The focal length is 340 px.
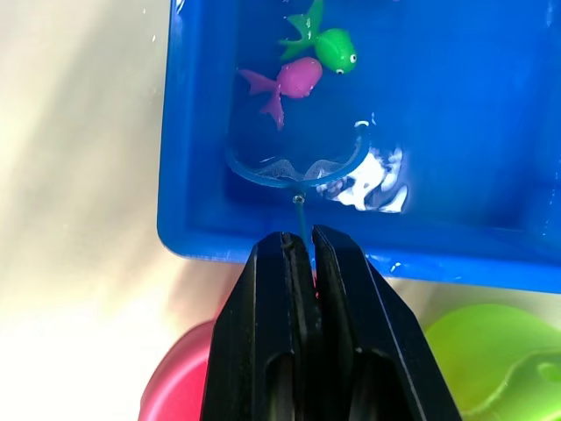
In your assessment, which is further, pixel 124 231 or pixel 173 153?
pixel 124 231

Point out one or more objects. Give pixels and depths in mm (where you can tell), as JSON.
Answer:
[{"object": "pink fish", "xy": [294, 80], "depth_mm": 178}, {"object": "net", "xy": [298, 162]}, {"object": "green fish", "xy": [330, 45], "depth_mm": 175}]

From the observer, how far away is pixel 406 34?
186 millimetres

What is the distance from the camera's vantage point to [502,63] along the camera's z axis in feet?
0.62

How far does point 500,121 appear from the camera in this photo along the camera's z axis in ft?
0.63

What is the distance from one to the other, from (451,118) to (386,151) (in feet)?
0.14

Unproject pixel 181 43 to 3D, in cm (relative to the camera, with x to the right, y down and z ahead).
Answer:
(-3.5, -5.7, 11.9)

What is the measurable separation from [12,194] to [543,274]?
0.934 feet

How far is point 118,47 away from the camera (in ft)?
0.64

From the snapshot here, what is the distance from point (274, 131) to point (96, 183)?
0.380 ft

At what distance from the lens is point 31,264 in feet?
0.70

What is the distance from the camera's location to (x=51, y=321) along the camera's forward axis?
8.70 inches

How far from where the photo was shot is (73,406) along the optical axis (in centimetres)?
22.6

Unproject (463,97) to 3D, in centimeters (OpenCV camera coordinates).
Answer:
(10.3, -6.2, 19.2)

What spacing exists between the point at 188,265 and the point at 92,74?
4.95 inches

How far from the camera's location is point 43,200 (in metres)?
0.21

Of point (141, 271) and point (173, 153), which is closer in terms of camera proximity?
point (173, 153)

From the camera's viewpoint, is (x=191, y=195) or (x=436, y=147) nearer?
(x=191, y=195)
